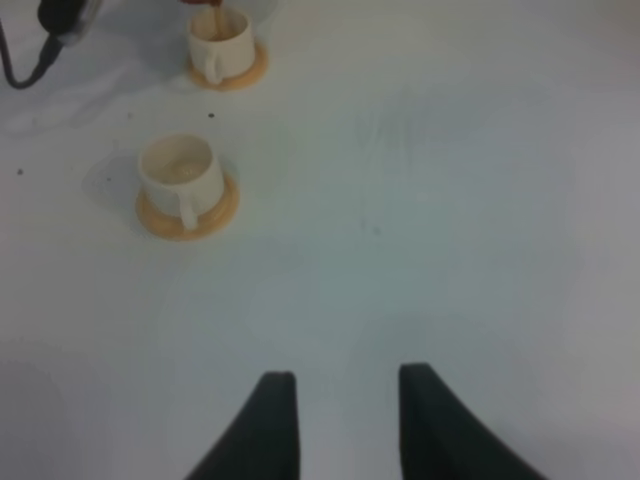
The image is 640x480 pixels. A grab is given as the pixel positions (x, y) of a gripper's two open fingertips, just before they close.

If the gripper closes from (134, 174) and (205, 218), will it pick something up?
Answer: Yes

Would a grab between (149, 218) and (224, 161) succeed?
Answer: Yes

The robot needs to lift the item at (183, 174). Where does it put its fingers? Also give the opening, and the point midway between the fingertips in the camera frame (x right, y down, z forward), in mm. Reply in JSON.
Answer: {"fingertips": [[132, 196], [235, 172]], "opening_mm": 81, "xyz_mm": [-105, -47, 475]}

